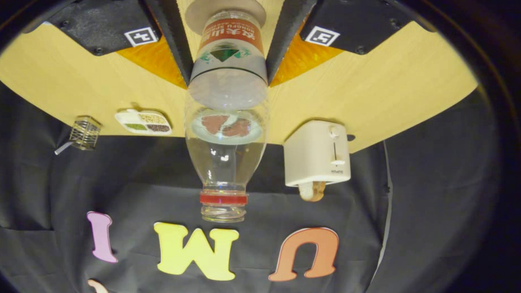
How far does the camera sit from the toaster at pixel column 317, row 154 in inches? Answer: 16.6
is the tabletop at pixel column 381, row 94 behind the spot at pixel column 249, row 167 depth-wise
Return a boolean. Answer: true
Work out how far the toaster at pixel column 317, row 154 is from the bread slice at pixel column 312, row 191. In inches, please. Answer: 5.1
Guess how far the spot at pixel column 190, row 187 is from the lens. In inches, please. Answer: 25.5
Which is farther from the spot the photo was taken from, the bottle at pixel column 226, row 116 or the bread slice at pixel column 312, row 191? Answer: bread slice
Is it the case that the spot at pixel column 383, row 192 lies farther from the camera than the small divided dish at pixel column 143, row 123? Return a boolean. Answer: true
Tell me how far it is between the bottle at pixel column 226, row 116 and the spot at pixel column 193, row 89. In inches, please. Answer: 1.3
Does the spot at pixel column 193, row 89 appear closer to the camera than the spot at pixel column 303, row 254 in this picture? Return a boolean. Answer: true
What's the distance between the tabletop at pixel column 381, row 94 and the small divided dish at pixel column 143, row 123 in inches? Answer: 23.7
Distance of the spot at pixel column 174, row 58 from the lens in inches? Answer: 3.6
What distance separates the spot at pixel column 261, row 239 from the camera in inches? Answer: 24.7
